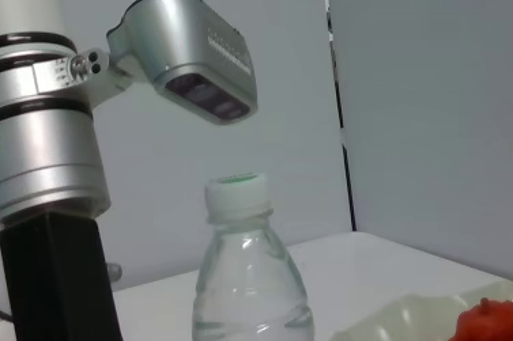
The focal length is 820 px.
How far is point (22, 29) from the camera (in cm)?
40.4
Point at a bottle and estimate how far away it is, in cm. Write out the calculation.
Pixel: (252, 315)
Edges: (199, 273), (298, 273)
Size in the image = 298 - 199 = 99 px
True size ≈ 4.9 cm
Depth = focal length × true size / size in the image = 820 × 4.9 / 99 = 40.6 cm
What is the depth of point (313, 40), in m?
0.969
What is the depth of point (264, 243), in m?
0.404
